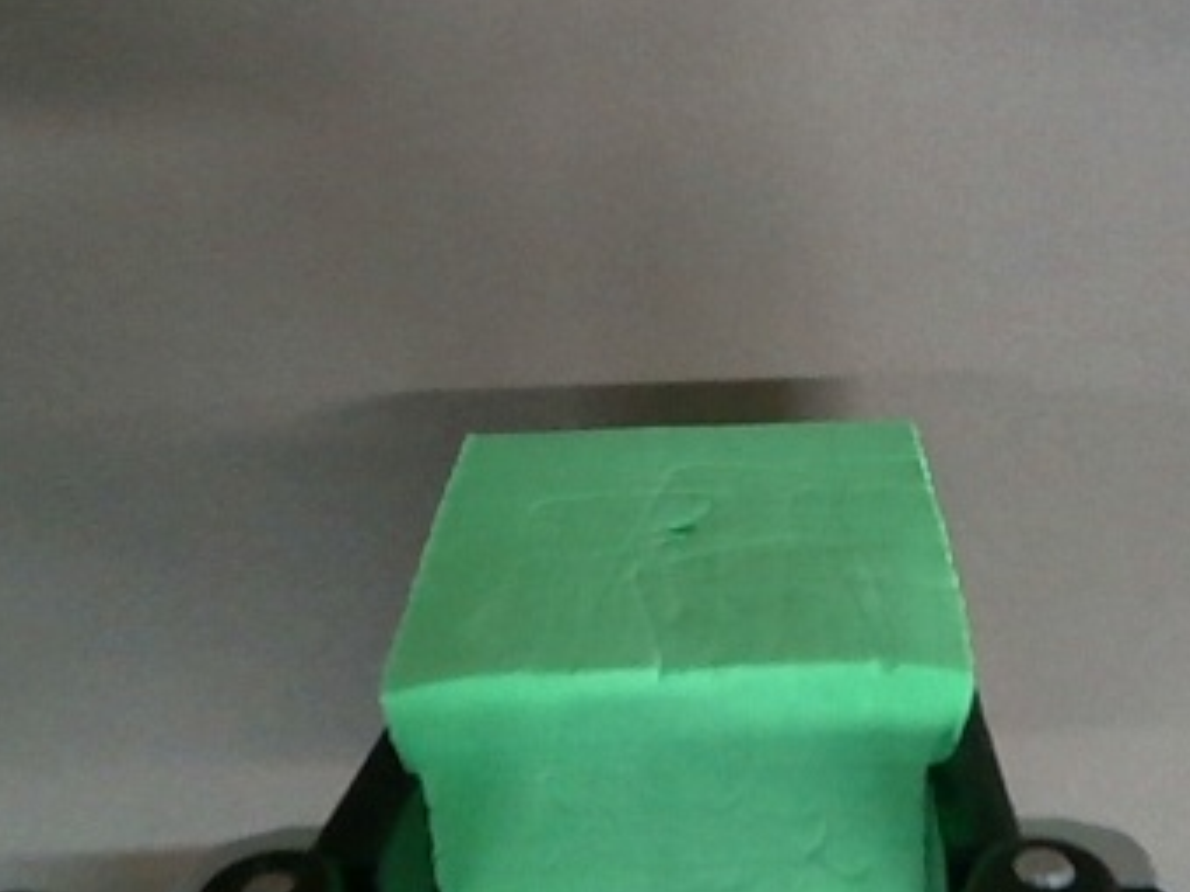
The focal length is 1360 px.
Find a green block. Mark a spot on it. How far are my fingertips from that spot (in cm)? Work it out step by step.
Where the fingertips would meet: at (689, 746), depth ≈ 16.4 cm
Green block: at (680, 683), depth ≈ 13.3 cm
Ahead = object depth − fingertip depth = 13.3 − 16.4 = -3.1 cm
Right of the fingertips ≈ 0.1 cm
Down from the fingertips ≈ -1.7 cm
Total distance = √(ahead² + right² + down²) = √((-3.1)² + 0.1² + (-1.7)²) = 3.5 cm
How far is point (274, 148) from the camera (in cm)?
19.7
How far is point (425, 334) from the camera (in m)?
0.21
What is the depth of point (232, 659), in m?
0.23
